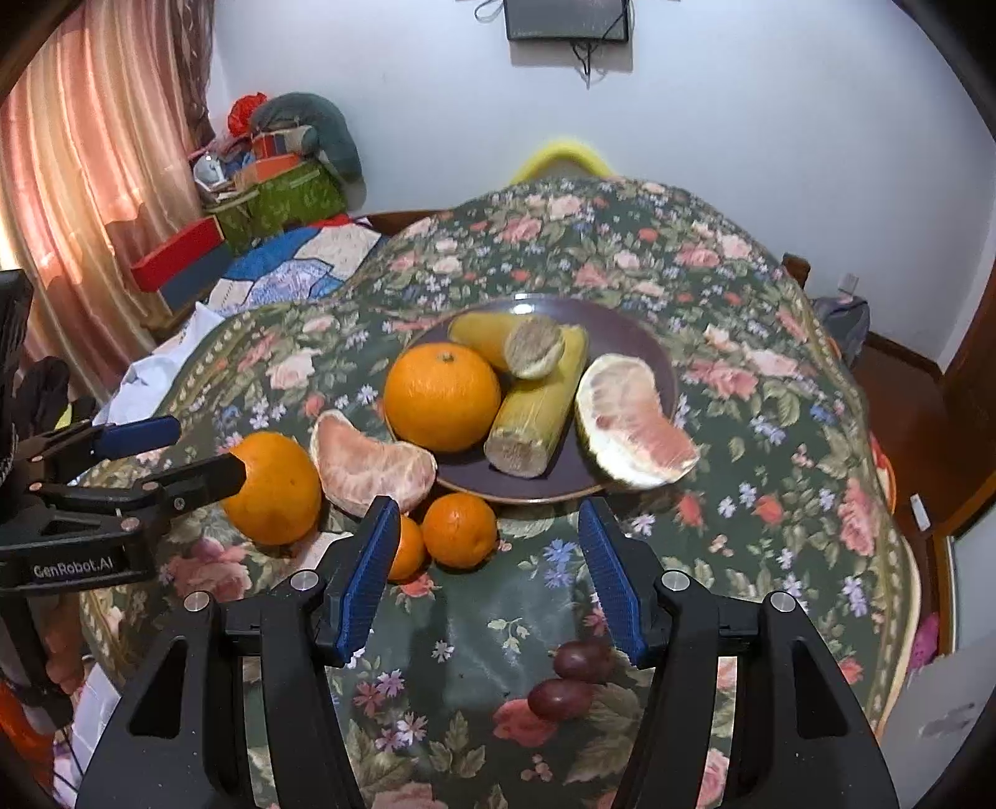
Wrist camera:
Question: In image pixels, stepping by dx = x of the peeled pomelo wedge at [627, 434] minus x of the orange at [441, 389] moves you which way, right or left?
Answer: right

Question: Which direction would be a mistaken instruction for sliding from the orange at [441, 389] over to the peeled pomelo wedge in this image, right or left?
Answer: left

